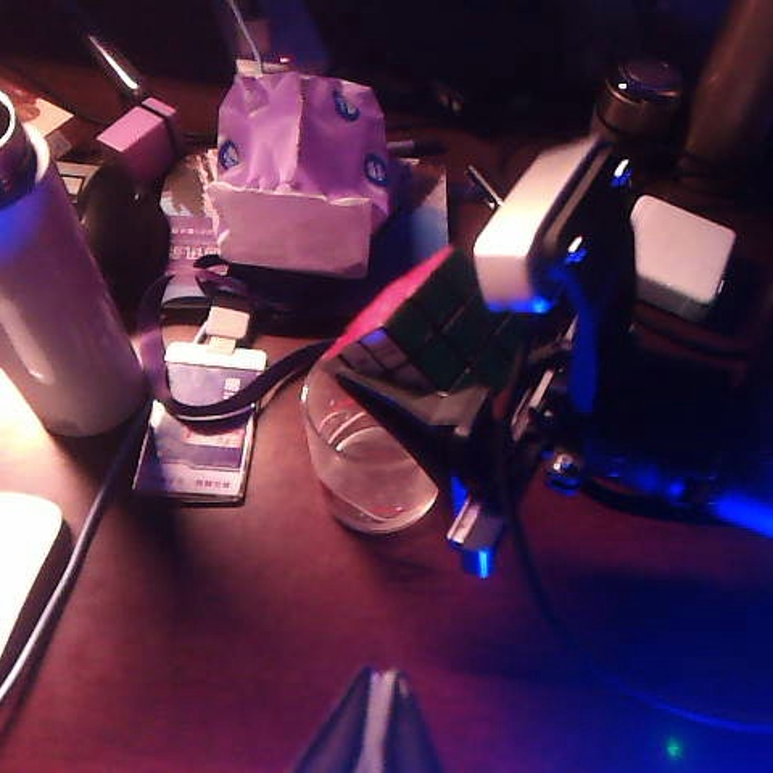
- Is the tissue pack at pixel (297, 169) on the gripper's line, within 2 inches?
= No
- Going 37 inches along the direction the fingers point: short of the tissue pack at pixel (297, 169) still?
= No
